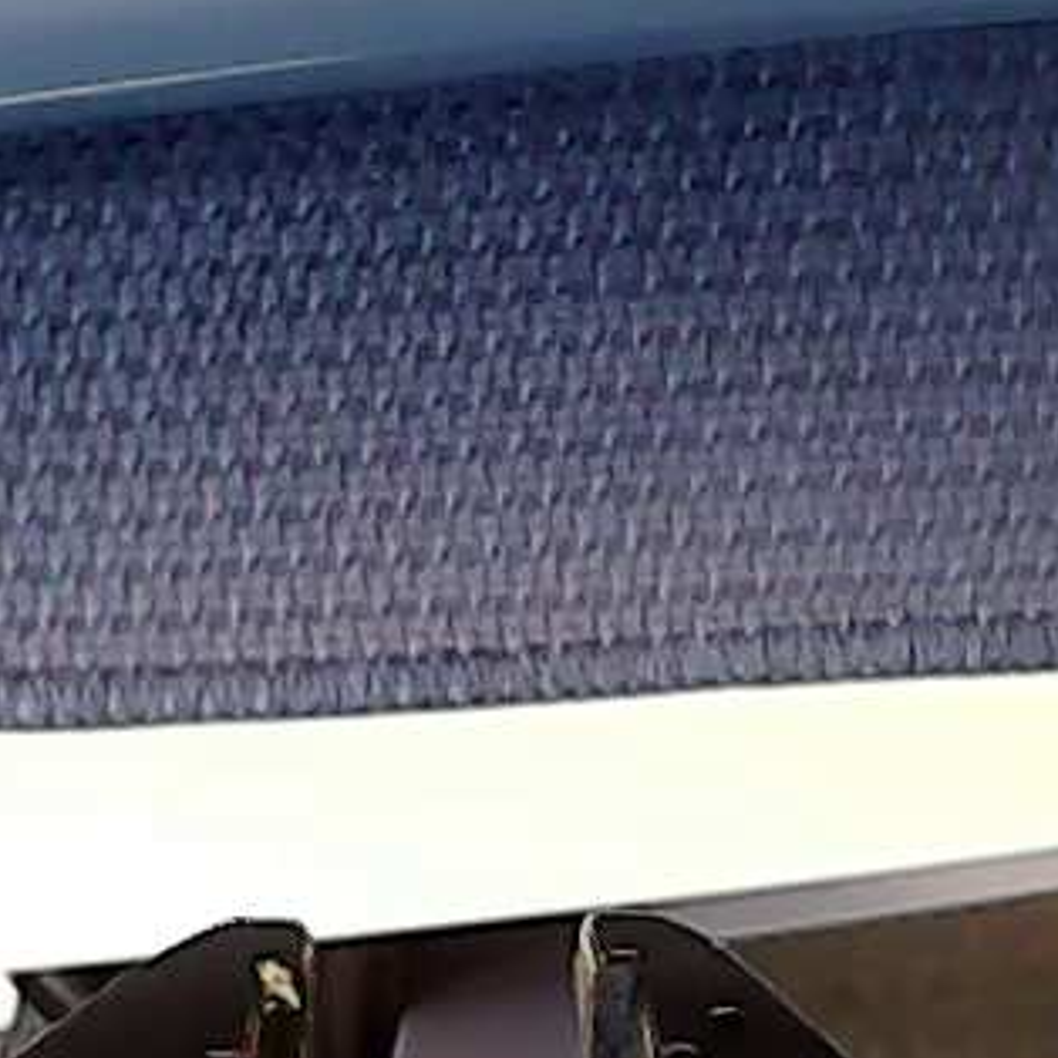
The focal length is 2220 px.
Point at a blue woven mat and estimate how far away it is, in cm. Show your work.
Position in the image: (318, 368)
Edges: (297, 101), (333, 710)
Size in the image = √((333 − 297)² + (710 − 101)²) = 610 px
Real size ≈ 7.1 cm
Distance from the camera = focal length × real size / size in the image = 2220 × 7.1 / 610 = 25.8 cm
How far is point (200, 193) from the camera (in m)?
0.255
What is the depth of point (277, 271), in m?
0.256
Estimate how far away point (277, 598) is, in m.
0.259
